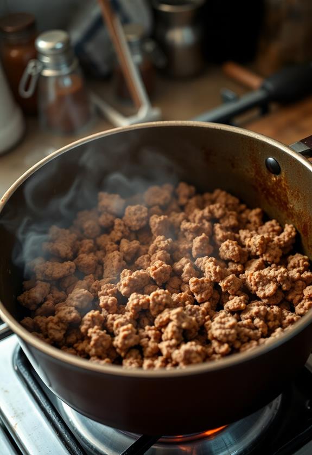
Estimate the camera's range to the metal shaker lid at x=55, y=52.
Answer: about 0.740 meters
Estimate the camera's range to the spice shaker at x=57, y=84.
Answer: about 0.759 meters
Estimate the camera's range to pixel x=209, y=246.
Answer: about 0.599 meters
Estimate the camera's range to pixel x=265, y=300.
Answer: about 0.566 meters
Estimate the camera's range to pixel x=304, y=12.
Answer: about 0.809 meters
